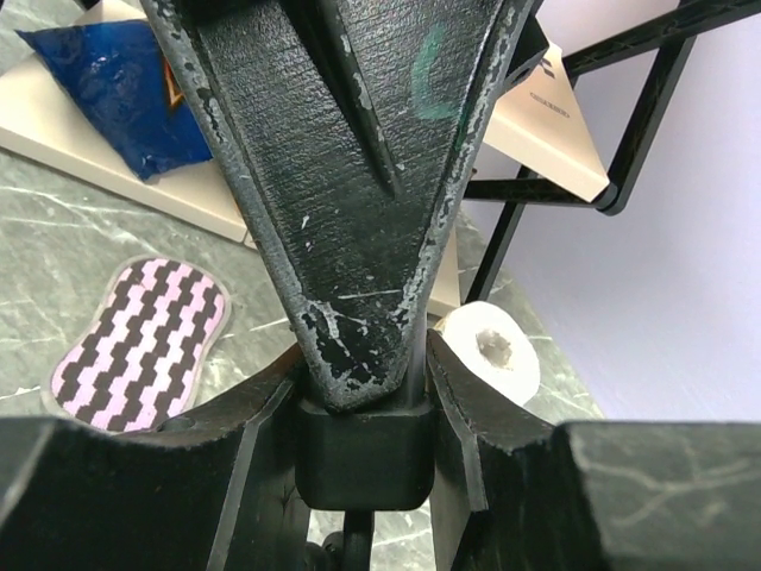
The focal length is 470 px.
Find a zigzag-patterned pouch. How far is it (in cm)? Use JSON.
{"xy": [127, 377], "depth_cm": 31.4}
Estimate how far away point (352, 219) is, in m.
0.075
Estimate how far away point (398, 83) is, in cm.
7.3
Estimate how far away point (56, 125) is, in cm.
38.7
